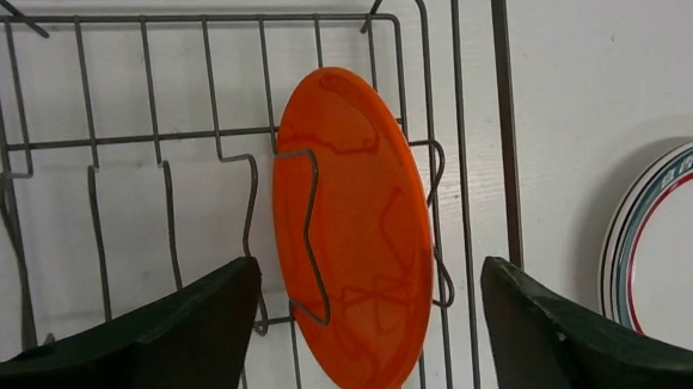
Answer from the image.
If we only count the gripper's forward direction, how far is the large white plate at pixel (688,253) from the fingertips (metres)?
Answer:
about 0.111 metres
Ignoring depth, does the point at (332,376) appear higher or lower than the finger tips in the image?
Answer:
lower
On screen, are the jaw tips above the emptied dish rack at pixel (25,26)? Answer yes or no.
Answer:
no
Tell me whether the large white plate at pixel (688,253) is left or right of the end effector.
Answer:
right
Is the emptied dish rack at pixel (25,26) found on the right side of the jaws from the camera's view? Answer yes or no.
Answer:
no
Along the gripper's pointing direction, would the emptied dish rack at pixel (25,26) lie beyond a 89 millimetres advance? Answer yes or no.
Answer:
yes
